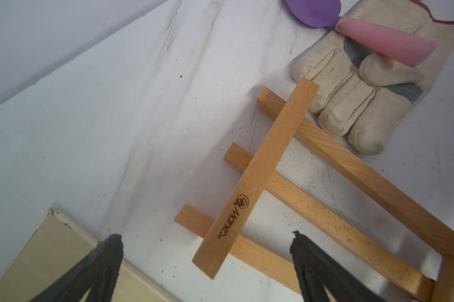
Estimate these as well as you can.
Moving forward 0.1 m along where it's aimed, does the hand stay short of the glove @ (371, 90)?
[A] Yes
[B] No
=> [A]
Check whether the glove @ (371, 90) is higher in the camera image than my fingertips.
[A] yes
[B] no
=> [A]
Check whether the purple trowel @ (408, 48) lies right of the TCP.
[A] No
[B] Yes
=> [B]
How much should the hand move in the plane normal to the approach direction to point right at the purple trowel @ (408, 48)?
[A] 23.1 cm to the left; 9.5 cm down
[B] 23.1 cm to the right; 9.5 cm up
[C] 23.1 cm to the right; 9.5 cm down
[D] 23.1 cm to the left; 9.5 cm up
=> [B]
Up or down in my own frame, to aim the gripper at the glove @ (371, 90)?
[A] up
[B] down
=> [A]
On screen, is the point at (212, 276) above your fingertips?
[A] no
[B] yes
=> [A]
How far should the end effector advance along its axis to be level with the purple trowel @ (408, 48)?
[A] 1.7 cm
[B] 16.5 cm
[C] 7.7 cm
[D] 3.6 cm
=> [B]
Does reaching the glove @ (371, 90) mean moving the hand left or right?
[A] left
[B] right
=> [B]
